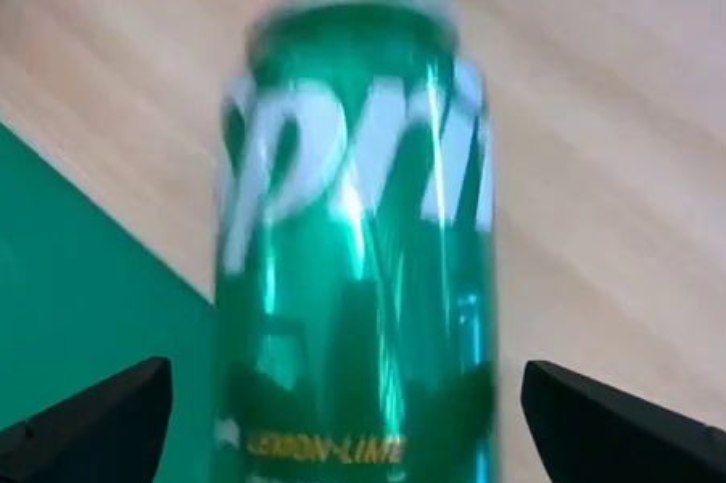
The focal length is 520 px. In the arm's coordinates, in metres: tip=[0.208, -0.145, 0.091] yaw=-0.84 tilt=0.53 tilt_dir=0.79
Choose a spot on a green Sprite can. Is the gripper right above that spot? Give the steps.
Green Sprite can: at (354, 477)
Going straight down, the gripper lands at: (355, 382)
Offset right in the picture ≈ -0.001 m
Offset up in the picture ≈ -0.015 m
Picture right, in the arm's axes = (cos(yaw), sin(yaw)) = (cos(-0.84), sin(-0.84)) = (0.667, -0.745)
Picture up, in the arm's axes = (-sin(yaw), cos(yaw)) = (0.745, 0.667)
Move = offset right * picture right + offset up * picture up = -0.001 * (0.667, -0.745) + (-0.015) * (0.745, 0.667) = (-0.012, -0.009) m
Goal = tip + move = (0.208, -0.145) + (-0.012, -0.009) = (0.196, -0.154) m
Length of the move = sqrt((-0.012)^2 + (-0.009)^2) = 0.015 m
Lined up (within 0.02 m)? 0.015 < 0.02, so yes
